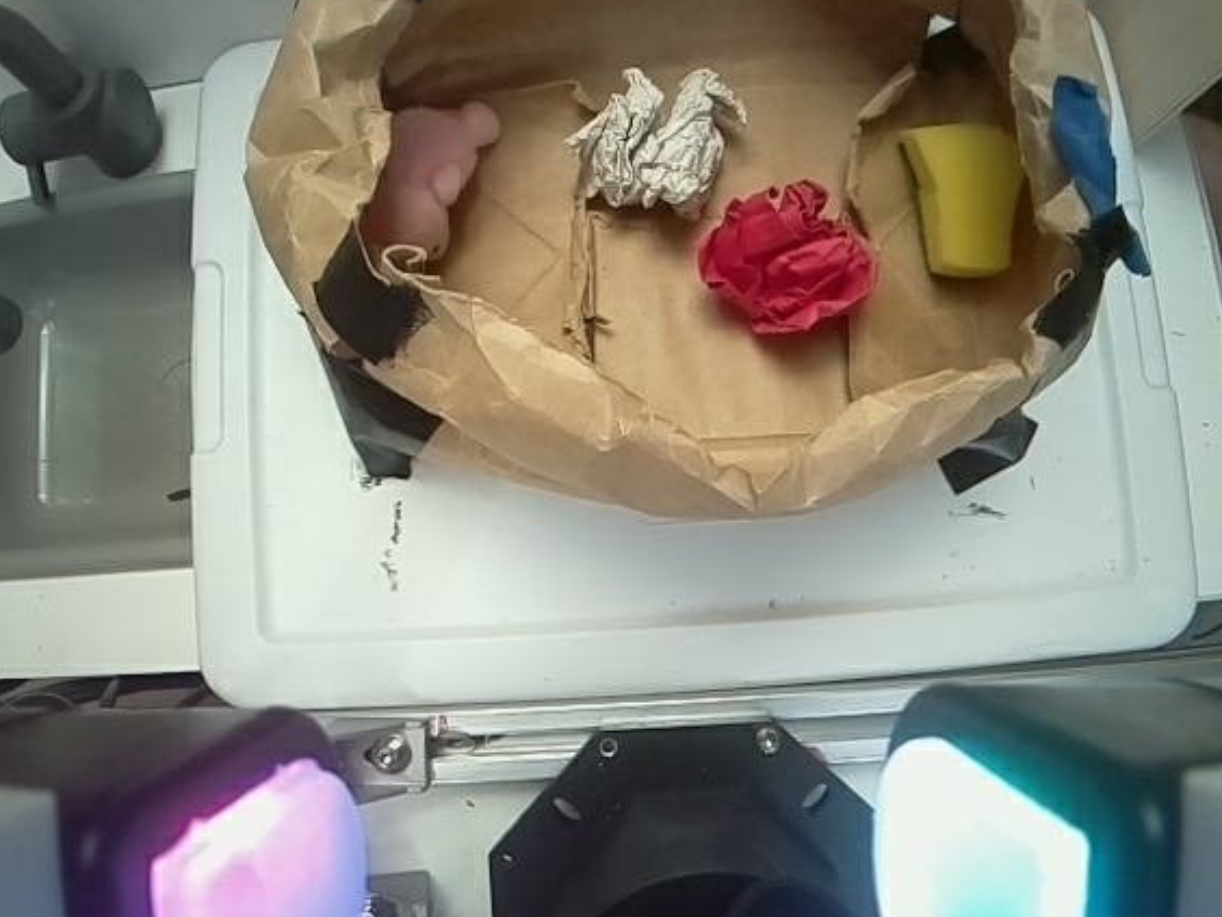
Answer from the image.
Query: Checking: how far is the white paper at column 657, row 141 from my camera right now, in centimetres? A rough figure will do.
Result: 26 cm.
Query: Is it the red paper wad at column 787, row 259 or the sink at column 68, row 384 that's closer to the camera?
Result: The red paper wad.
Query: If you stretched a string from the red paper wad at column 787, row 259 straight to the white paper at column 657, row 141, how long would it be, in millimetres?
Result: 64 mm.
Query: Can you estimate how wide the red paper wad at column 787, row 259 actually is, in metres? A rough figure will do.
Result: 0.05 m.
